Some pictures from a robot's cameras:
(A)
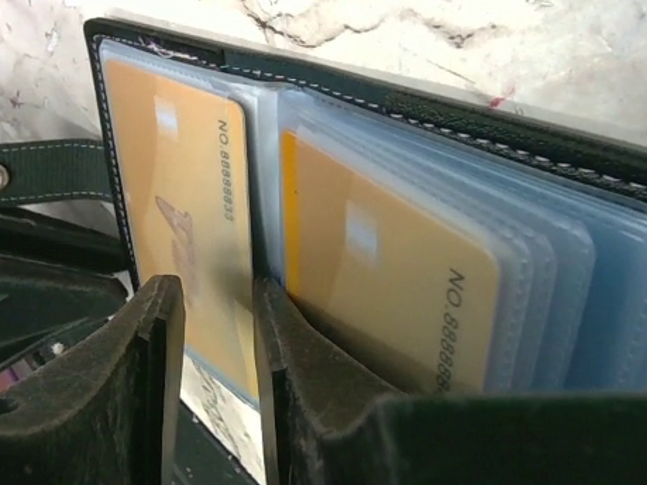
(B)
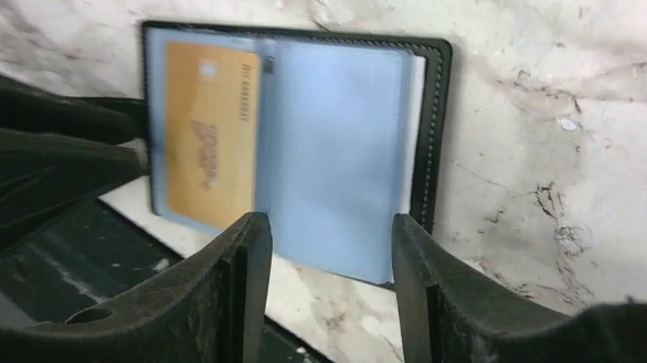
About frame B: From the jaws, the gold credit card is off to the left as seen in the photo.
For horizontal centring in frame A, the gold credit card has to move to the right.
